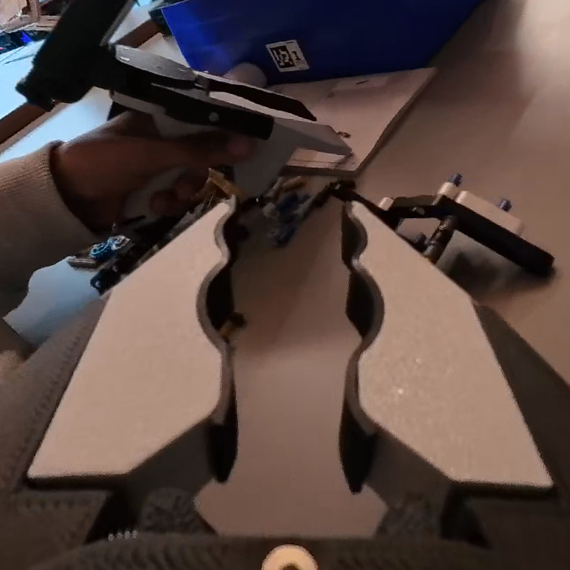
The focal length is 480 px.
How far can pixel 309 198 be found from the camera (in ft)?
0.994

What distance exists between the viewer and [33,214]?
0.964ft

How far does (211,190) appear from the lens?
0.358 m

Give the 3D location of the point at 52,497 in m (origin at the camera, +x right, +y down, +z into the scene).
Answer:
(-0.029, 0.026, 0.064)

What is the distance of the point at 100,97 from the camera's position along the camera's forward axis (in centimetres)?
76.0

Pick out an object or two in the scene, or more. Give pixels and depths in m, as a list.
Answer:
- assembly (476, 225): 0.200 m

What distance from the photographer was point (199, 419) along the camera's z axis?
2.84 inches

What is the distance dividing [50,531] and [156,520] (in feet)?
0.041

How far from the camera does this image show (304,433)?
197mm

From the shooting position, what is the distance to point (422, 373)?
0.079 meters

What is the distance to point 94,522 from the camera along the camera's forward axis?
0.201ft

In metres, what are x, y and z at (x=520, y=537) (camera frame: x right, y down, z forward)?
(0.028, 0.029, 0.059)
